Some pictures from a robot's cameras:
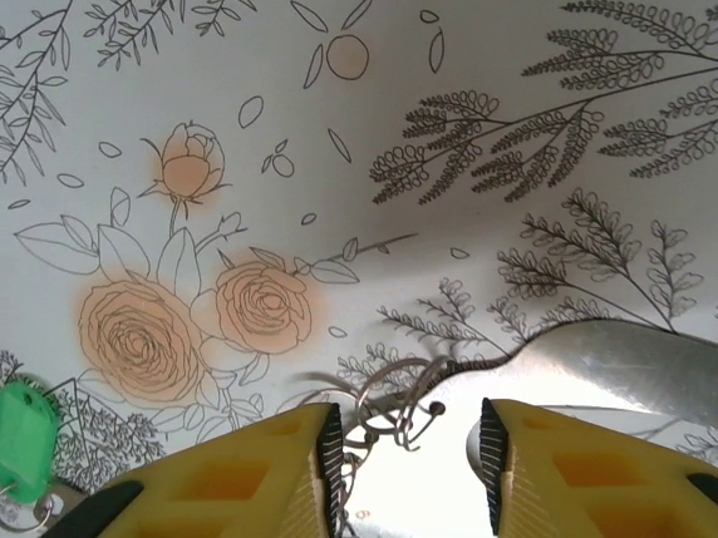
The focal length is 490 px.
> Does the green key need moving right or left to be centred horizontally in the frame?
Right.
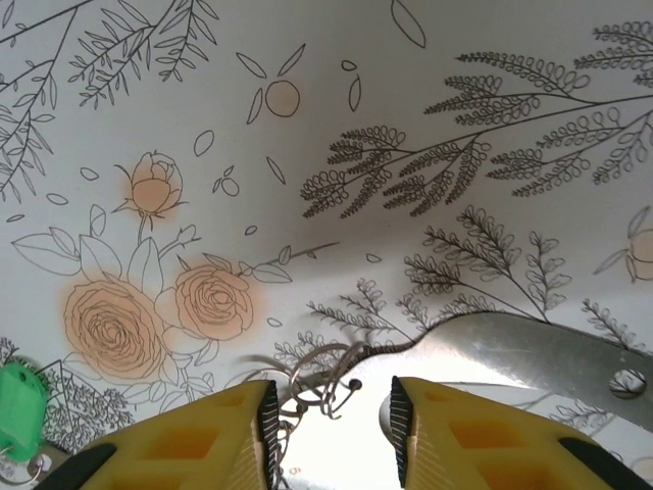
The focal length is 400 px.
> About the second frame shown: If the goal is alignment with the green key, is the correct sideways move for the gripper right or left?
Left.
